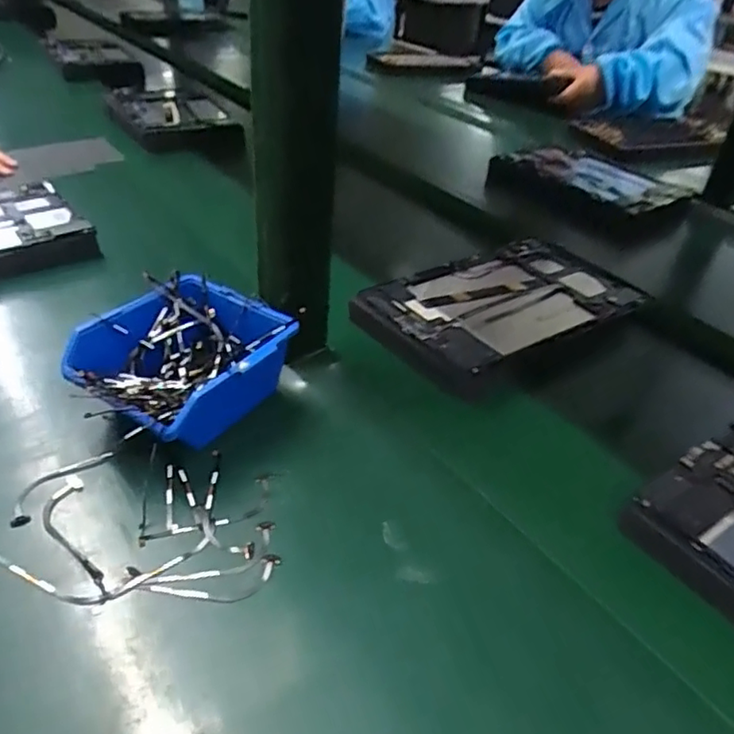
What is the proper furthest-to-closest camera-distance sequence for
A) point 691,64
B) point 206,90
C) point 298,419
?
1. point 206,90
2. point 691,64
3. point 298,419

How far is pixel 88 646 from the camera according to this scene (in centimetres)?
30.0

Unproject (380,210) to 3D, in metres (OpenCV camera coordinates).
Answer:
(0.019, -0.223, 0.869)

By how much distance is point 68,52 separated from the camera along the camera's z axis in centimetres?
134.8

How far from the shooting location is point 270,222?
0.422 meters

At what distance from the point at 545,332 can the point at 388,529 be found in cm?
25.1

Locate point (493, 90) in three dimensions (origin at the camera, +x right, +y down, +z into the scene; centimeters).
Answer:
(27.2, -59.5, 131.2)

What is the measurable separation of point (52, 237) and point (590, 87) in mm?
1010

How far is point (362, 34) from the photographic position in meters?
1.763

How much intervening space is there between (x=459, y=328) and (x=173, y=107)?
86.1 cm

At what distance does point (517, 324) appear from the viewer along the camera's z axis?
54.5cm

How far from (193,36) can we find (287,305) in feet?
4.900

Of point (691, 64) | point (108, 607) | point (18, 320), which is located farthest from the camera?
point (691, 64)

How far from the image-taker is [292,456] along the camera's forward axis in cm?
41.3

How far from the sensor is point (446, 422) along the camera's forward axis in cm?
44.2

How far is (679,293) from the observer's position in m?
0.888

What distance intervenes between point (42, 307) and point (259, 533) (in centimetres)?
37.9

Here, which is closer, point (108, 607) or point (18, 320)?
point (108, 607)

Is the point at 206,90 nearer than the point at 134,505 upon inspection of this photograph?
No

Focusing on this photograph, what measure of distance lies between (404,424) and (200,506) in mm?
151

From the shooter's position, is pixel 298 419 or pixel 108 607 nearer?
pixel 108 607

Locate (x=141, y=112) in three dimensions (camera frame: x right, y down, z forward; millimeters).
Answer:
(-365, -411, 985)

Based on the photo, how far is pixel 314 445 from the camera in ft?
1.383
